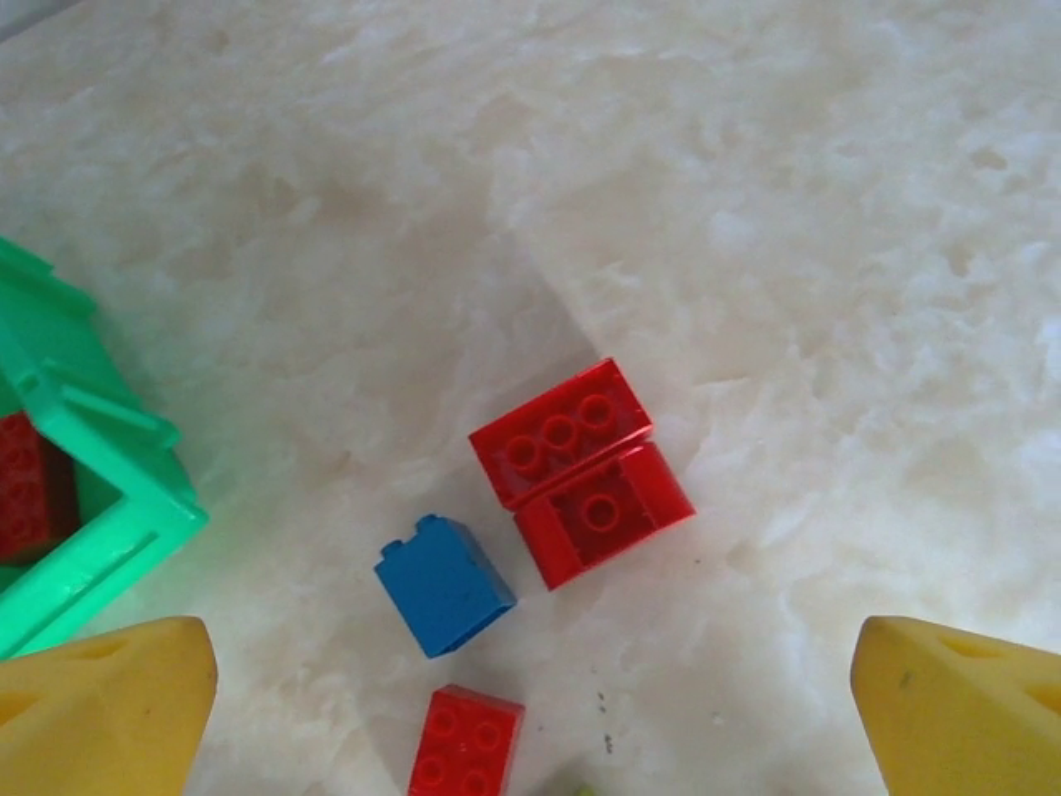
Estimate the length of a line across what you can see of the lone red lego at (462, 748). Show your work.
Physical size ≈ 3.2 cm
Edges: (421, 738), (510, 760)
Apparent size = √((510 - 421)² + (760 - 738)²) = 92 px
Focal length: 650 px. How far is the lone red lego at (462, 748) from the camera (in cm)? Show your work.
Distance = focal length × physical size / apparent size = 650 × 3.2 / 92 = 22.6 cm
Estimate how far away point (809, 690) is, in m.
0.229
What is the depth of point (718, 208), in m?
0.285
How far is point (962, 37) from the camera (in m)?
0.287
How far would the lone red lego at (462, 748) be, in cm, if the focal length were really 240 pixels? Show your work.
Distance = focal length × physical size / apparent size = 240 × 3.2 / 92 = 8.3 cm
